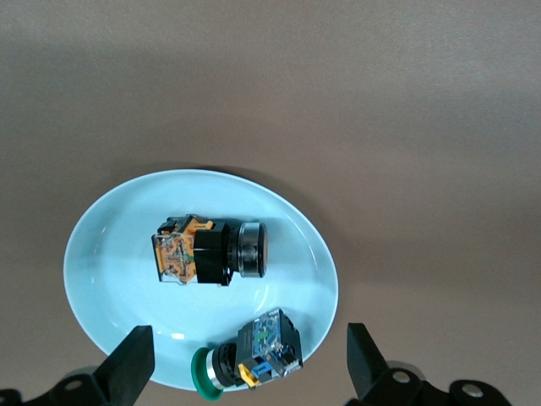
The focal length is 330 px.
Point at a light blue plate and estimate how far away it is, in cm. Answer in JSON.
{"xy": [115, 292], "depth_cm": 24.5}
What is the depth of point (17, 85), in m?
0.190
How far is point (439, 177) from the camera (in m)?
0.209
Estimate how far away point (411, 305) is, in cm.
25.0
